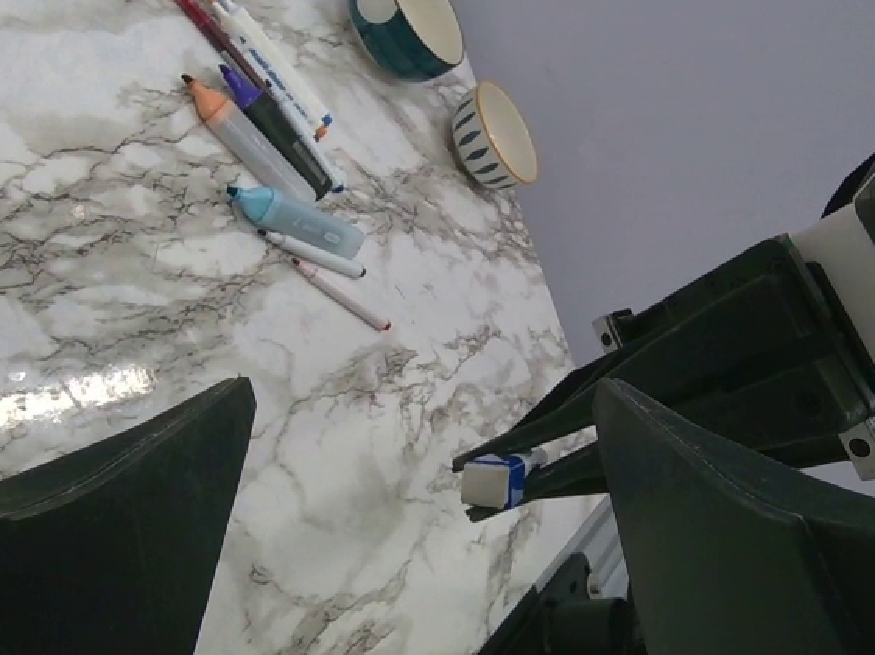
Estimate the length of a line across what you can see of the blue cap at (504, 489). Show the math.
Real size ≈ 1.7 cm
Endpoints: (501, 457), (507, 508)
Size in the image = √((507 - 501)² + (508 - 457)²) = 51 px
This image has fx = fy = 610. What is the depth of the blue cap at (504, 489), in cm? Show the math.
Depth = focal length × real size / size in the image = 610 × 1.7 / 51 = 20.3 cm
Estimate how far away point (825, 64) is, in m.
0.60
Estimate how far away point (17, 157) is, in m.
0.26
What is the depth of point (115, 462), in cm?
9.4
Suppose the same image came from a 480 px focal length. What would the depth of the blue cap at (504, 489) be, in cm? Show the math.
Depth = focal length × real size / size in the image = 480 × 1.7 / 51 = 16.0 cm
